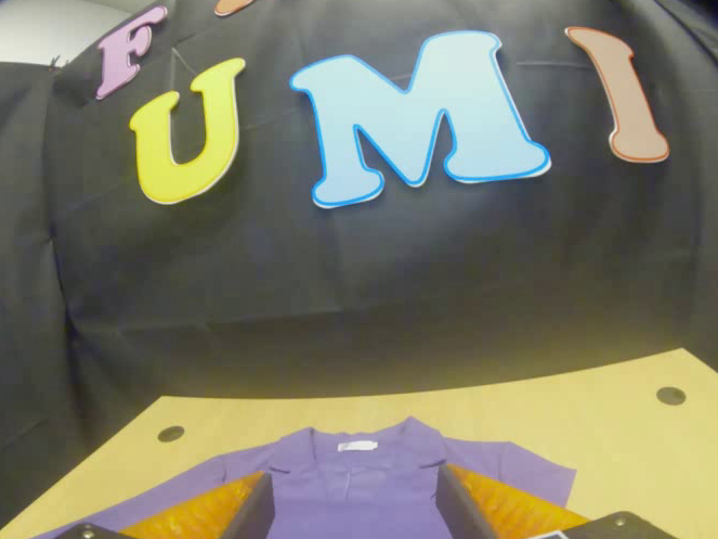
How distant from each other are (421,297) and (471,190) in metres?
0.20

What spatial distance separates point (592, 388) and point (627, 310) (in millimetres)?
164

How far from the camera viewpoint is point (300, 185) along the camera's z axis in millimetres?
533

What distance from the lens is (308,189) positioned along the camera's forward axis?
0.53 meters

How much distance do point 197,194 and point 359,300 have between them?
1.201 feet

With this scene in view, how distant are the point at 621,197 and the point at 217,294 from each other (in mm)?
719

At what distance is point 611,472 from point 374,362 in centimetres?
41.3

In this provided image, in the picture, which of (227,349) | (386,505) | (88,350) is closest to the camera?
(386,505)

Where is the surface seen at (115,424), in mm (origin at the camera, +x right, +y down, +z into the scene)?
(-748, 507, 770)

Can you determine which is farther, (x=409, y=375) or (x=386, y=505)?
(x=409, y=375)

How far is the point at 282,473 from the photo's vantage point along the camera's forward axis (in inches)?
13.57

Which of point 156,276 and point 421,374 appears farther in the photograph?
point 156,276

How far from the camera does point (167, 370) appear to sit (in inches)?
26.61

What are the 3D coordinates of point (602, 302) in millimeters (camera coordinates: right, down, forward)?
(398, 44, 467)

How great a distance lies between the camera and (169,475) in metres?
0.37

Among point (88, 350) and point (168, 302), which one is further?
point (88, 350)

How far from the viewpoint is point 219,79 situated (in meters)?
0.54

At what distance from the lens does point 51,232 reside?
0.71 m

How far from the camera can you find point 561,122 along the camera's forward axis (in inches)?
16.45

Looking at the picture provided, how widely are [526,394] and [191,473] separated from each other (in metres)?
0.52

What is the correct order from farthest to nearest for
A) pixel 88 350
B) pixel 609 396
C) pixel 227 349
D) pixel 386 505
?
pixel 88 350 → pixel 227 349 → pixel 609 396 → pixel 386 505

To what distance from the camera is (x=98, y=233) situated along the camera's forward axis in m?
0.66

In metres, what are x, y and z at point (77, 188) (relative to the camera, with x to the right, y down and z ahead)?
(-0.714, -0.274, 0.661)
